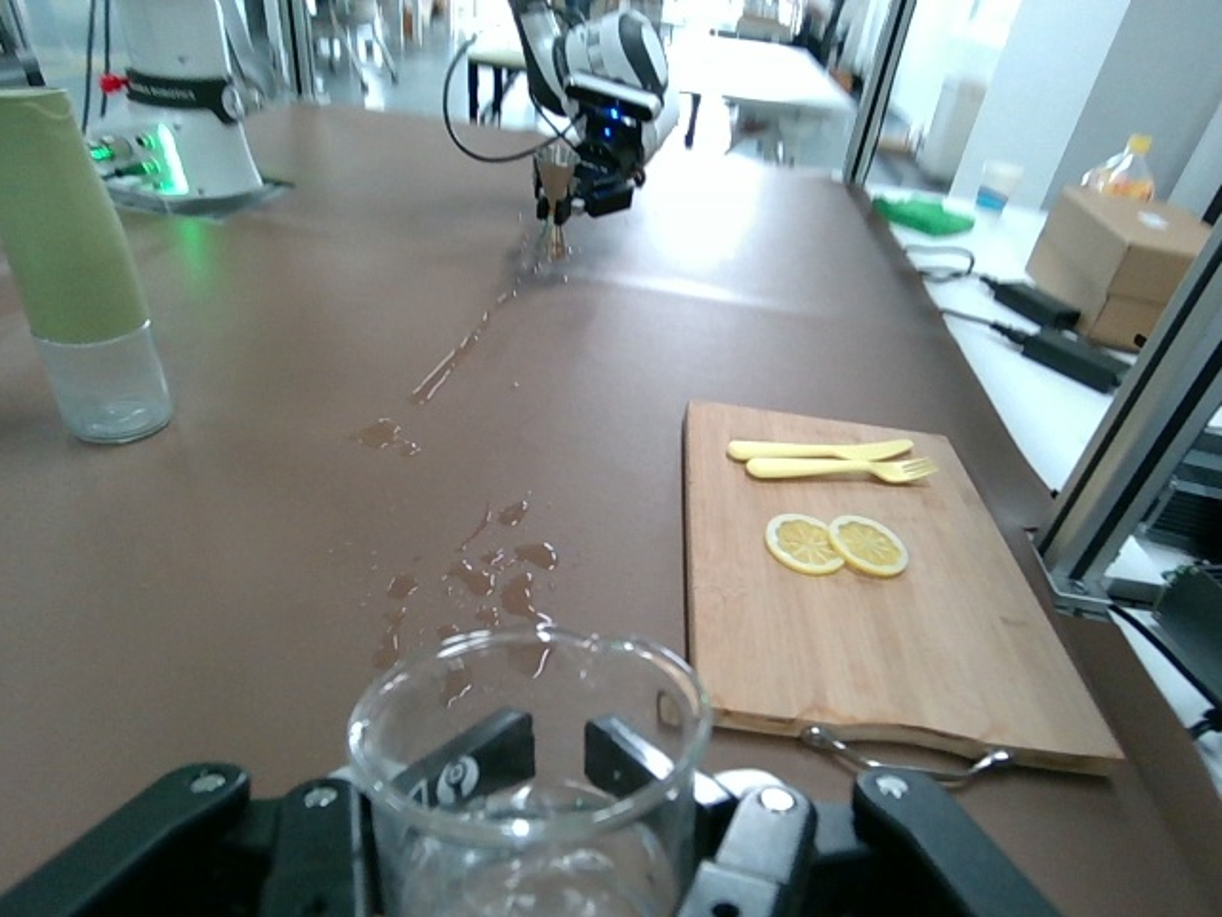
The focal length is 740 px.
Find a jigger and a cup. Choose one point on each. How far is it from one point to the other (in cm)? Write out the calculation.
Jigger: at (558, 157), depth ≈ 86.5 cm
Cup: at (999, 180), depth ≈ 138.7 cm
Difference in the image plane ≈ 81.3 cm
Depth difference = 138.7 − 86.5 = 52.2 cm
Total distance = √(difference in the image plane² + depth difference²) = √(81.3² + 52.2²) = 96.6 cm
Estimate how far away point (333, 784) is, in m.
0.115
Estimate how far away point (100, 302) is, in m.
0.495
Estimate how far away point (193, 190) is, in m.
0.944
